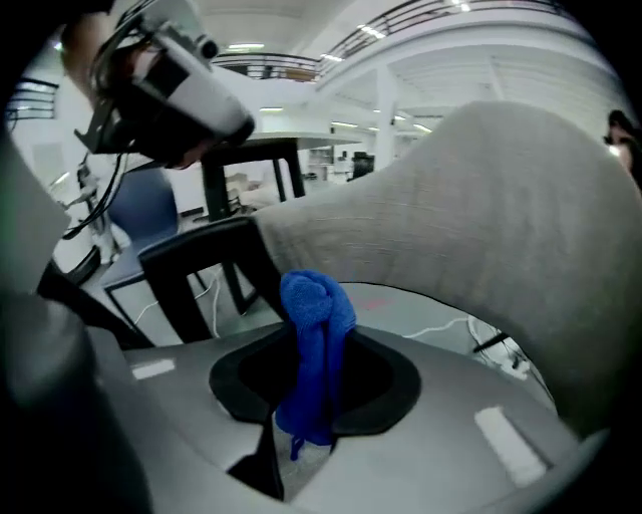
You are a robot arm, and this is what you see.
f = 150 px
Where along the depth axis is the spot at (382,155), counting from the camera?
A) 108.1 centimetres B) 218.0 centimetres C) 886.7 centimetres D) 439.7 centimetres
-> B)
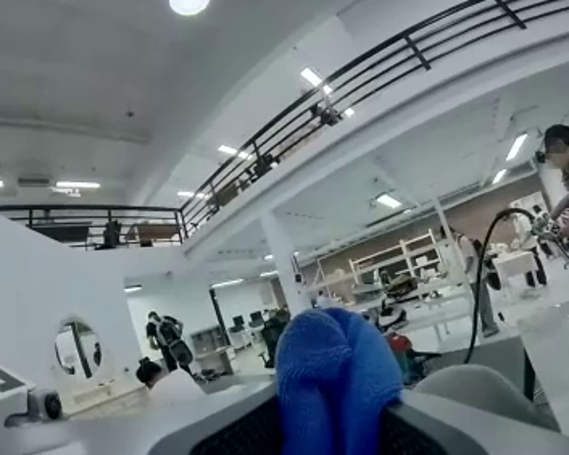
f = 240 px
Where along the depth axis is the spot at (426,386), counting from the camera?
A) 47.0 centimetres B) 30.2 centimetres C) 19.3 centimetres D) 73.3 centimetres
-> A)
